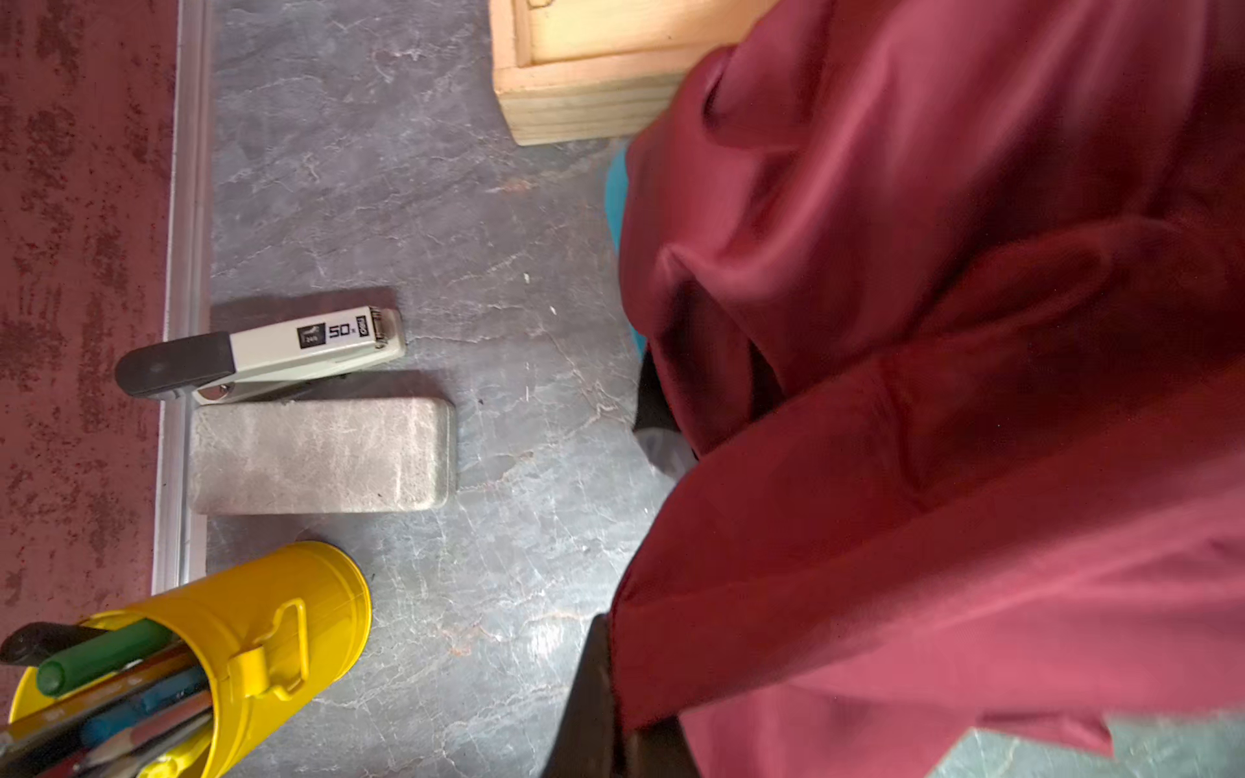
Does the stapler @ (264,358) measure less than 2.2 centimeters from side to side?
no
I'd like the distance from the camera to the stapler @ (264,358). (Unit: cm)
roughly 26.5 centimeters
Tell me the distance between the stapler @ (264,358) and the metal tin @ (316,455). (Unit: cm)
roughly 6.3 centimeters
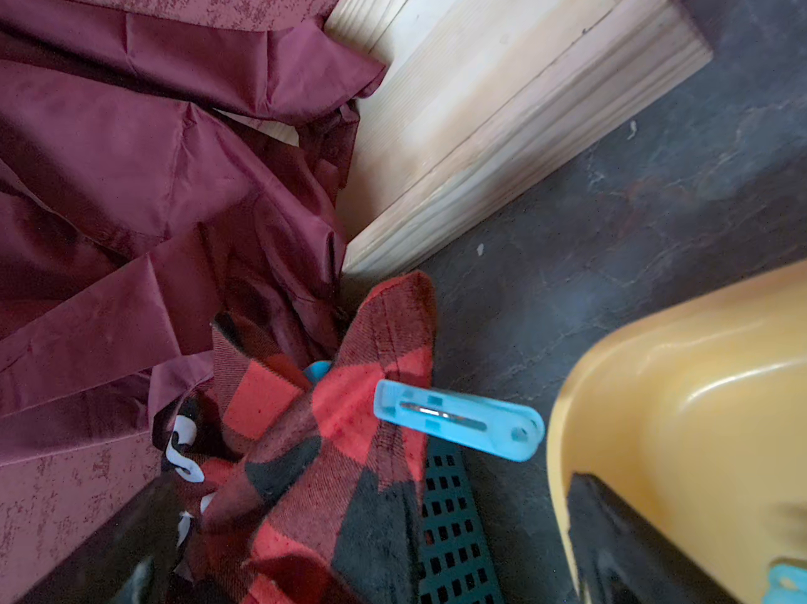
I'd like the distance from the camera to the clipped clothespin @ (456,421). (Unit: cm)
roughly 13.7 centimeters
